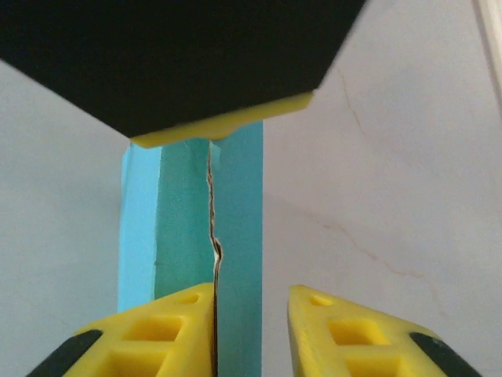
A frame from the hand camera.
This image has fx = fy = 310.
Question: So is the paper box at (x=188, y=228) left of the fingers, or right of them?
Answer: left

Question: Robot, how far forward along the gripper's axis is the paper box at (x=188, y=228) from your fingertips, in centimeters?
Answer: approximately 1.2 cm

